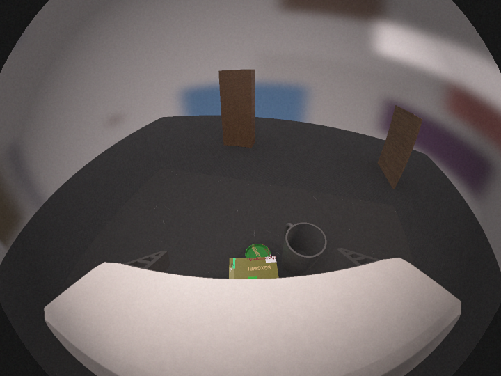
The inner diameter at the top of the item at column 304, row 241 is 86 millimetres.
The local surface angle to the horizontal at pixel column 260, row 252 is 0°.
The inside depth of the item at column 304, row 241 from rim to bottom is 106 millimetres.
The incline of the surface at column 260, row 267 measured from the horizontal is 0°.
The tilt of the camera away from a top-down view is 51°.
